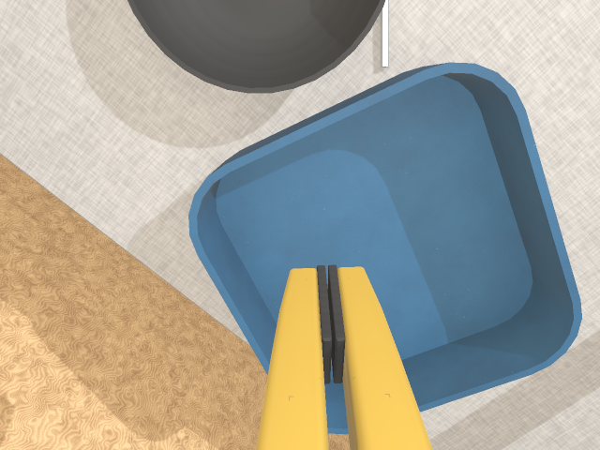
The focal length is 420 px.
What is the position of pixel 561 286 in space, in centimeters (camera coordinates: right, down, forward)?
(16.6, 3.9, 26.4)

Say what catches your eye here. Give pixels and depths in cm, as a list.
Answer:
- bin (412, 225): 29.8 cm

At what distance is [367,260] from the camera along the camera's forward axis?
30.8 cm

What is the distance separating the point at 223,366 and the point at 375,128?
59.5 cm

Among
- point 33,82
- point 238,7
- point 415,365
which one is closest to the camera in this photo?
point 238,7

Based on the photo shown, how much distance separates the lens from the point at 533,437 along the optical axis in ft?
1.182

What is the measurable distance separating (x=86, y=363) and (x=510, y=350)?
1.675ft

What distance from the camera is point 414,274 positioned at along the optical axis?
310mm

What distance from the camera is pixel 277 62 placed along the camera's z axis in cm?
25.3

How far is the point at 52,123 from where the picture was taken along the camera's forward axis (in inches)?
11.22

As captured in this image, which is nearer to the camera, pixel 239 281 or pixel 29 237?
pixel 239 281

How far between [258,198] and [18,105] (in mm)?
173

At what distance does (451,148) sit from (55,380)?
1.689 ft

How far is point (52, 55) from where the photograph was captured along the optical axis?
271mm

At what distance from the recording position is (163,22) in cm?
23.8

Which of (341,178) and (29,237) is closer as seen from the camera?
(341,178)

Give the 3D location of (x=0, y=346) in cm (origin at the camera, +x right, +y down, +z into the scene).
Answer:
(-35.0, 14.2, 48.5)

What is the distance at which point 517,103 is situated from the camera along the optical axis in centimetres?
22.1
